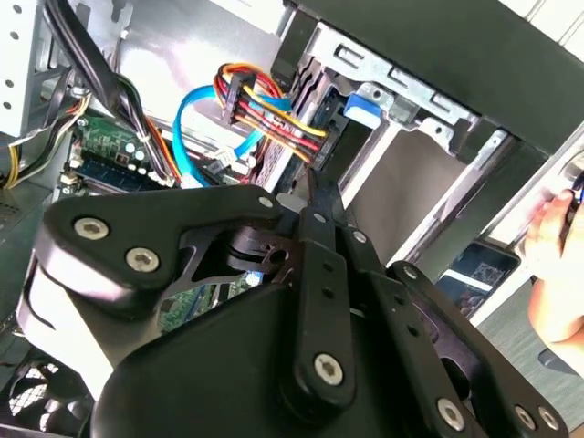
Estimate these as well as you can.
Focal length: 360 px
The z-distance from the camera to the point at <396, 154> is 292 mm.
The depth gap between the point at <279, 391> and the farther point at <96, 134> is 247 mm.
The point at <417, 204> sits 236 mm from the camera.
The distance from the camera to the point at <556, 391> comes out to 2009 mm.
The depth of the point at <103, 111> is 307 mm.
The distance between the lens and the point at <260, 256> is 112 mm.
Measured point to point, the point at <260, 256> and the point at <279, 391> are 52 mm apart.
